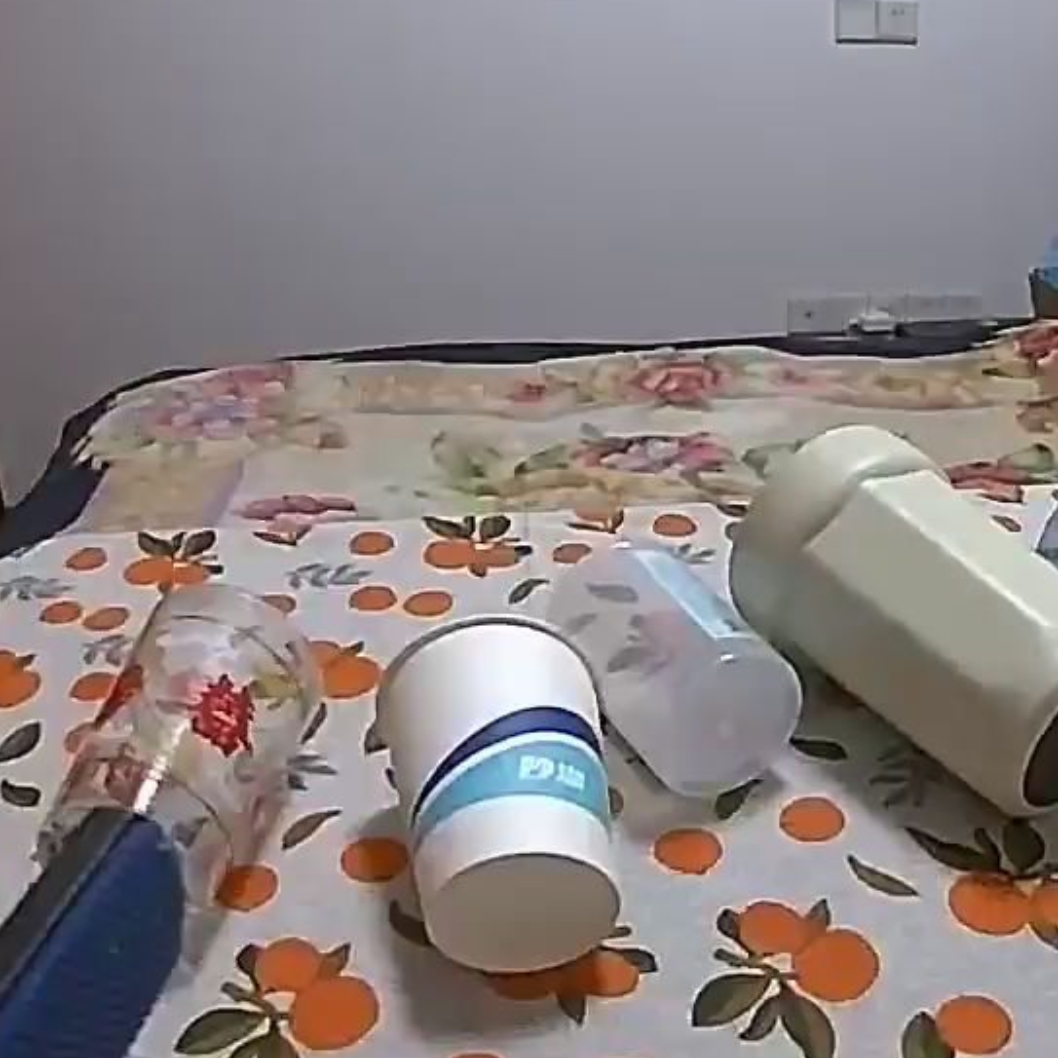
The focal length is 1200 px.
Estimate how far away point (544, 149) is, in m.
2.22
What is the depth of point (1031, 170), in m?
2.39
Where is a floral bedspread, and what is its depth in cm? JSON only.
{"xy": [1055, 400], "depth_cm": 144.3}
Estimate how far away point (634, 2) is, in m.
2.13
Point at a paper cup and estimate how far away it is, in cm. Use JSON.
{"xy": [491, 725], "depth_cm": 31.2}
